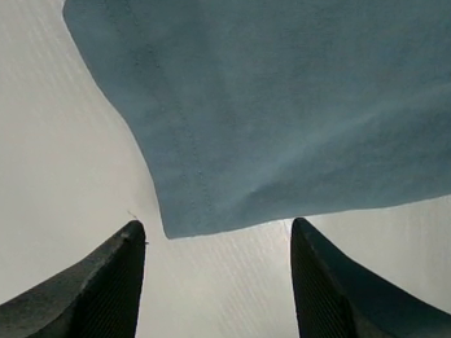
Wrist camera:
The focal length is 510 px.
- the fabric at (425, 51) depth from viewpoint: 16 cm
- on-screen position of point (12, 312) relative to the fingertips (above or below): below
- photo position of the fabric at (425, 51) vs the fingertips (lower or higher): higher
